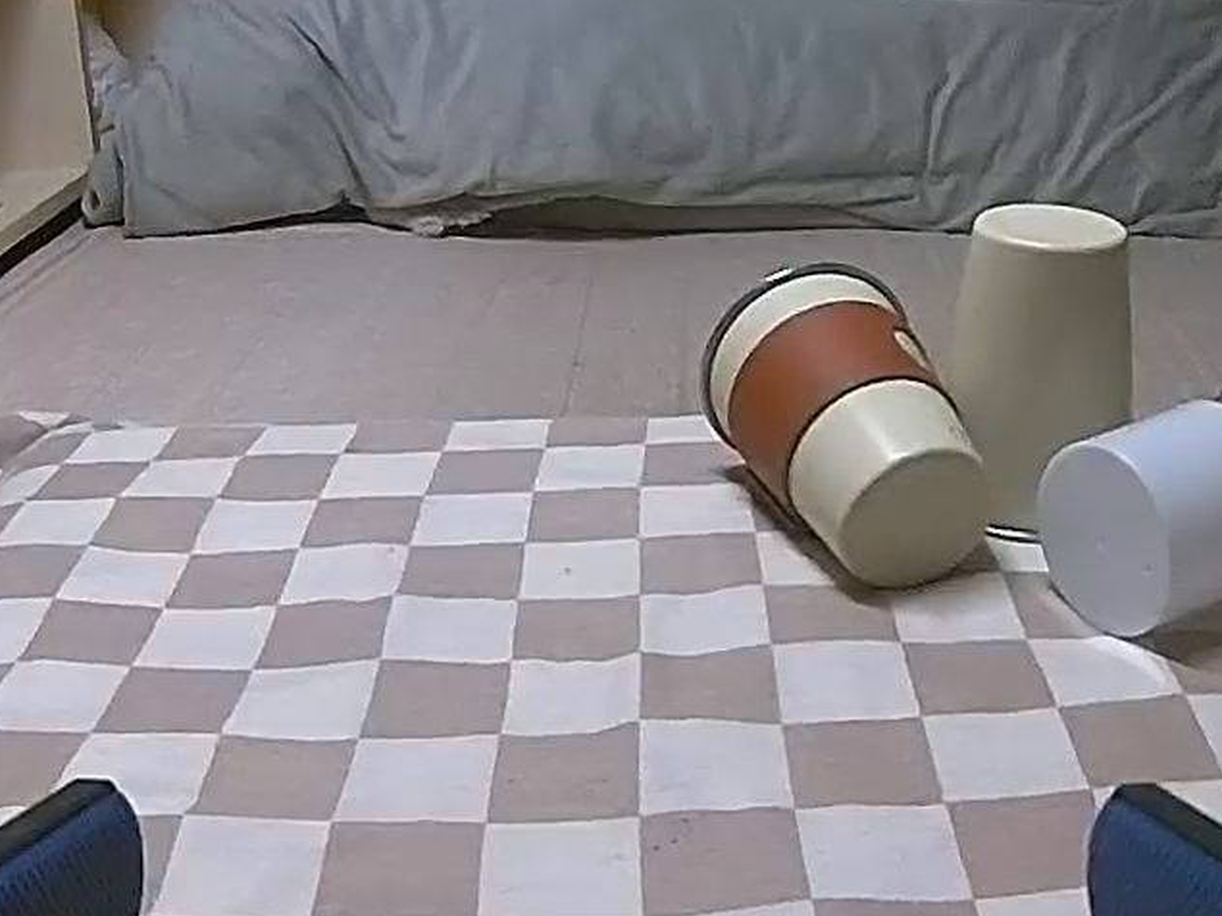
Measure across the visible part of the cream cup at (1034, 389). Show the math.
True span ≈ 11.4 cm
Edges: (1034, 204), (1034, 530)
Span in the image = 530 - 204 = 326 px
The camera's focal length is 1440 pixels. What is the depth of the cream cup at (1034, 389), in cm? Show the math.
Distance = focal length · true span / span in the image = 1440 · 11.4 / 326 = 50.4 cm
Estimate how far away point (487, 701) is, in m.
0.413
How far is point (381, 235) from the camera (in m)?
1.104
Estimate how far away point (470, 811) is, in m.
0.369
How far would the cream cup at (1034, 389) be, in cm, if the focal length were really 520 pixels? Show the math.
Distance = focal length · true span / span in the image = 520 · 11.4 / 326 = 18.2 cm
